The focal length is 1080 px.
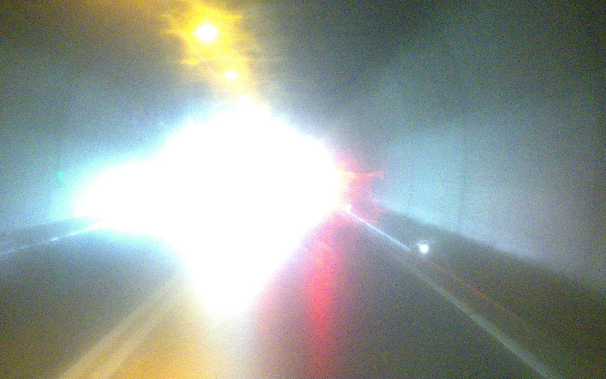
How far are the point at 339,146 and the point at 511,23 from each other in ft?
29.5

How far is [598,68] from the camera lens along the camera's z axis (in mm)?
13101

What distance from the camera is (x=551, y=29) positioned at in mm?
14756

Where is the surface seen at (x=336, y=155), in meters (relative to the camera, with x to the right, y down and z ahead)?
(0.85, -0.72, 25.87)

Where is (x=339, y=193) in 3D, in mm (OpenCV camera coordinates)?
(925, 190, 25890)

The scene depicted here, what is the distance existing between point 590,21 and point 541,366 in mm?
5732

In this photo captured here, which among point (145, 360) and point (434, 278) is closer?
point (145, 360)

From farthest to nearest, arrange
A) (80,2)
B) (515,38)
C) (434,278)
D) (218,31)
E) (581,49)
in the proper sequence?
(218,31), (80,2), (515,38), (434,278), (581,49)

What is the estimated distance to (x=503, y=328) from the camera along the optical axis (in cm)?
1045

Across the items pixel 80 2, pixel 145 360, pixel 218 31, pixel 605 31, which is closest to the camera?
pixel 145 360

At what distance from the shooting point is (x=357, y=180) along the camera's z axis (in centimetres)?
2591

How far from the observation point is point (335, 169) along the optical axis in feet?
84.4

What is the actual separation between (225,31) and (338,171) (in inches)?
169

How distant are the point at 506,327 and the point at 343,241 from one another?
1527 cm

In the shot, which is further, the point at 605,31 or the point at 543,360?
the point at 605,31

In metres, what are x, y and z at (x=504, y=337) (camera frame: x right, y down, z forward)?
(1.94, 1.44, 10.32)

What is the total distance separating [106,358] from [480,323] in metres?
4.17

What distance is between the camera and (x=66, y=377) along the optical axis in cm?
808

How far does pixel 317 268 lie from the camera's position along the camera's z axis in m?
25.8

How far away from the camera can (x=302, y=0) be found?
2134cm

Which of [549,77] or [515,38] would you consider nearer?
[549,77]

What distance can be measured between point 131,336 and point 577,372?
4.11 m

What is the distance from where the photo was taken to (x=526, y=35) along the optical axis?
53.3 feet
